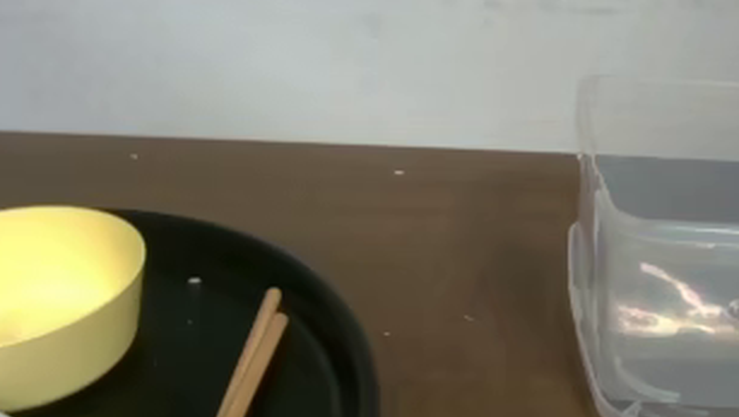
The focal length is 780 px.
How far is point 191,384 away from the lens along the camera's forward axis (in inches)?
14.75

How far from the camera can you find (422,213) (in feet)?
1.731

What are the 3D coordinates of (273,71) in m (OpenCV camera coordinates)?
(-0.071, -0.104, 0.615)

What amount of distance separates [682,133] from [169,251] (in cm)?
30.7

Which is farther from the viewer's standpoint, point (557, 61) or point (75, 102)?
point (75, 102)

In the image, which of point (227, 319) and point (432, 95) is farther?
point (432, 95)

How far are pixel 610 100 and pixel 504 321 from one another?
142 millimetres

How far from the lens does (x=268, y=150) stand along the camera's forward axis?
0.628 m

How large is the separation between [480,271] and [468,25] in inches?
8.12

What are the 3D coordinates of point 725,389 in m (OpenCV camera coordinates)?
(0.156, 0.079, 0.323)

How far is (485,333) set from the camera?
0.405m

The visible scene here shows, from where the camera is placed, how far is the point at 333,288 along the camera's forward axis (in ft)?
1.480

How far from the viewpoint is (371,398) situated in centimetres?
33.4

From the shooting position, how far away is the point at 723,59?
1.829 ft

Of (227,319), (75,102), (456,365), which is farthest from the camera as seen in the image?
(75,102)

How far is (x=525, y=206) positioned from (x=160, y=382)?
27.1 centimetres

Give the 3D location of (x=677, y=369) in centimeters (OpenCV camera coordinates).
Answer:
(13.3, 7.0, 32.2)

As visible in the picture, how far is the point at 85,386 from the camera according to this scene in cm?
37.7

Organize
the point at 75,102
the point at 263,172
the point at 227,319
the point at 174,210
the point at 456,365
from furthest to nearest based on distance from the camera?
the point at 75,102, the point at 263,172, the point at 174,210, the point at 227,319, the point at 456,365

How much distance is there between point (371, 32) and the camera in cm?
59.0

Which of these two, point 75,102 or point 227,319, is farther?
point 75,102

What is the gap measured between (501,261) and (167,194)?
0.241m

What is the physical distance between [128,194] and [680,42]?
40.9cm
